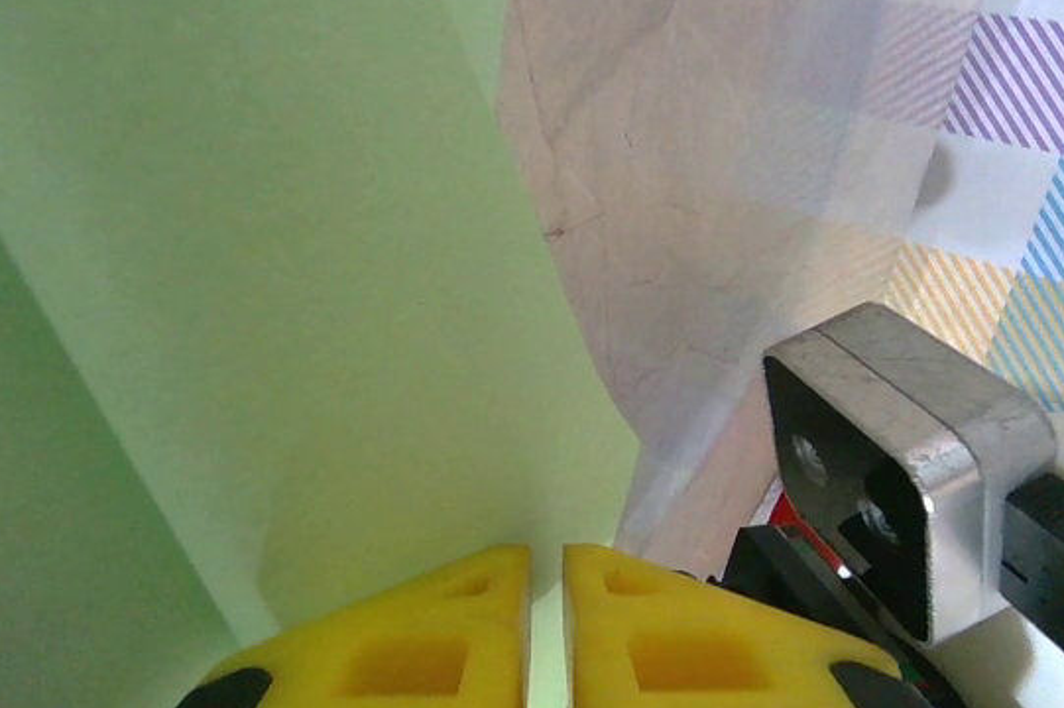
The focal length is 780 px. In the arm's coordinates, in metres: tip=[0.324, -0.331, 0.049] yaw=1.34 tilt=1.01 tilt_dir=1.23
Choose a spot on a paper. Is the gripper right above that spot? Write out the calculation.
Paper: pixel (278, 213)
Where the gripper would land: (407, 514)
Error right in the image ≈ -0.008 m
Error up in the image ≈ 0.045 m
Image right, in the arm's axes = (cos(yaw), sin(yaw)) = (cos(1.34), sin(1.34)) = (0.229, 0.973)
Image up, in the arm's axes = (-sin(yaw), cos(yaw)) = (-0.973, 0.229)
Move = error right × image right + error up × image up = -0.008 × (0.229, 0.973) + 0.045 × (-0.973, 0.229) = (-0.046, 0.003) m
New position = tip + move = (0.324, -0.331) + (-0.046, 0.003) = (0.278, -0.328) m
Length of the move = √((-0.046)² + 0.003²) = 0.046 m
Lined up (within 0.02 m)? 0.046 ≥ 0.02, so no
